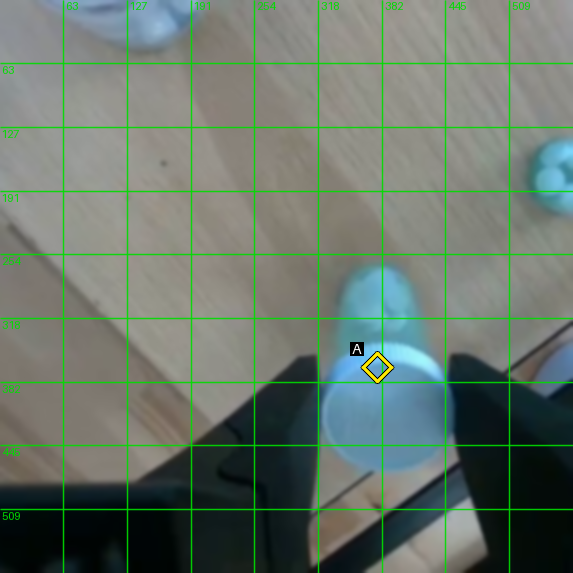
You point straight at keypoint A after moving 0.4 centimeters left and 0.9 centimeters up.
